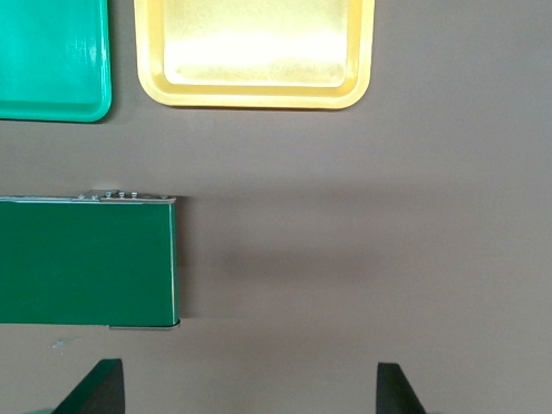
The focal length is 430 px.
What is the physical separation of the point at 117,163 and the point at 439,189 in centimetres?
40.9

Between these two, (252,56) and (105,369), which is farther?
(252,56)

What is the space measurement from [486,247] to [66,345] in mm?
587

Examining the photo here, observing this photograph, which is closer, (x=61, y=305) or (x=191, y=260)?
(x=61, y=305)

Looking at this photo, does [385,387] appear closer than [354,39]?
Yes

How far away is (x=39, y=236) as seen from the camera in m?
0.49

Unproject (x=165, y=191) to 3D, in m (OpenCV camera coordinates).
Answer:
(-0.140, -0.020, 0.549)

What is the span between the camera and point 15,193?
549mm

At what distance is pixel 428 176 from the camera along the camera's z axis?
0.55 m

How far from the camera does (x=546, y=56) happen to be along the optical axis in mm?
515

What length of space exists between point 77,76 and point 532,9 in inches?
21.44

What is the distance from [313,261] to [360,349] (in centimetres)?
14.7

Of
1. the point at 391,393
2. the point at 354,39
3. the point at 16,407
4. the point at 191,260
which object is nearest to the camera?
the point at 391,393

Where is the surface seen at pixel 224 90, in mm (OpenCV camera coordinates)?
(-60, -137, 514)

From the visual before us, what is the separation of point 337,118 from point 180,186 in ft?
0.70

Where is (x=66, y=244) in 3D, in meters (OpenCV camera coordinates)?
(-0.239, 0.043, 0.493)

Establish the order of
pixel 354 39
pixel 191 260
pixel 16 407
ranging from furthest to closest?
pixel 16 407 > pixel 191 260 > pixel 354 39

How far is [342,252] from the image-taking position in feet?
1.86

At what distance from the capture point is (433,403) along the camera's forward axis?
24.20 inches

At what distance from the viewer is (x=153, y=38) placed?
0.50 meters

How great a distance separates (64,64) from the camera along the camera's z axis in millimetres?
516

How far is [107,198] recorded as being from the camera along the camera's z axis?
19.11 inches

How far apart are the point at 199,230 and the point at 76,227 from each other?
0.14m
